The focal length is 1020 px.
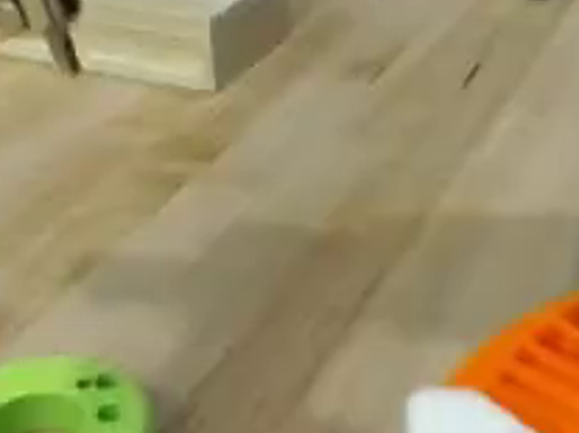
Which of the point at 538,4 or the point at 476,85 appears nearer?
the point at 476,85

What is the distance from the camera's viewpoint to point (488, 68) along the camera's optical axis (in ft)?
2.288

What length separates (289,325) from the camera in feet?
1.519

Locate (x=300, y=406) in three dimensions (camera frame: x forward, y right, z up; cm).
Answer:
(41.5, 0.5, -7.8)

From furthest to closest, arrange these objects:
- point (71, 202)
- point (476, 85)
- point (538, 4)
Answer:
point (538, 4) > point (476, 85) > point (71, 202)

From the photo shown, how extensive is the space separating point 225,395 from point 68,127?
27.7 cm

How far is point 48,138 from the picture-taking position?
0.633 meters

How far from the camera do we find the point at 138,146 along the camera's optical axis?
618 millimetres

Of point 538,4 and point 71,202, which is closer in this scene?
point 71,202

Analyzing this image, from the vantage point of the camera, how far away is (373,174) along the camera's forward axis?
578 millimetres

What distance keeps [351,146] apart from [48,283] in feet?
0.656

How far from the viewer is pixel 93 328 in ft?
1.537

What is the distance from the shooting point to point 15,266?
20.24 inches

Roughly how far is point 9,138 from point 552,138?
33.0 cm

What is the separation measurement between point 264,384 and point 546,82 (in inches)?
13.53

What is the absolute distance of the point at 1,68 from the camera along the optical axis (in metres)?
0.725

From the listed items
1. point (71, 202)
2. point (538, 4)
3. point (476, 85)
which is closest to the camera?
point (71, 202)

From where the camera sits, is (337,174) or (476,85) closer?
(337,174)

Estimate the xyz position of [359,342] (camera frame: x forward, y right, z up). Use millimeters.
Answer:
(449, 31, -56)

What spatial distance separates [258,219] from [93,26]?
0.824 feet

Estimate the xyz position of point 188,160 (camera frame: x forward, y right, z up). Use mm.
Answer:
(601, -58, 32)

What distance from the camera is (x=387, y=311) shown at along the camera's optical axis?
1.534 feet

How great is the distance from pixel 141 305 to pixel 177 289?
20 millimetres
